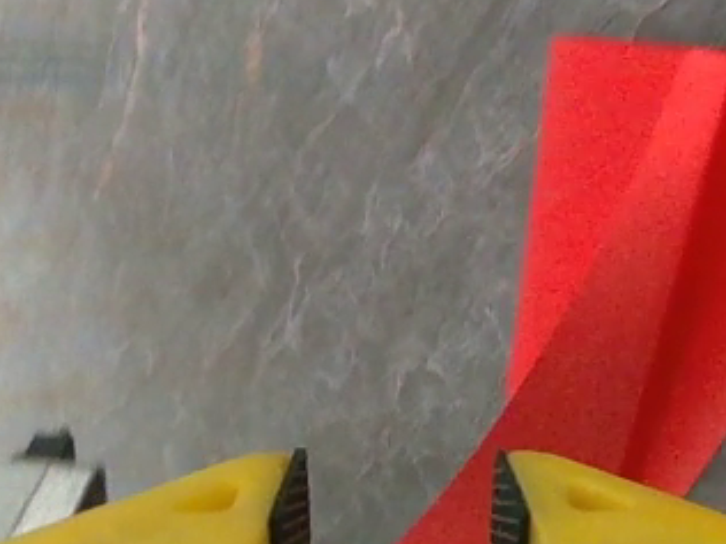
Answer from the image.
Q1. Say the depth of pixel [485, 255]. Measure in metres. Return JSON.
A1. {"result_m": 0.206}

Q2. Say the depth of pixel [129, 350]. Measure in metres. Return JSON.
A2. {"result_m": 0.418}

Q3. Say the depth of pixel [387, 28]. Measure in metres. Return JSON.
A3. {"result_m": 0.231}

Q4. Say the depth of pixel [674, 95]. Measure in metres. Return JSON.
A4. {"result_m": 0.152}

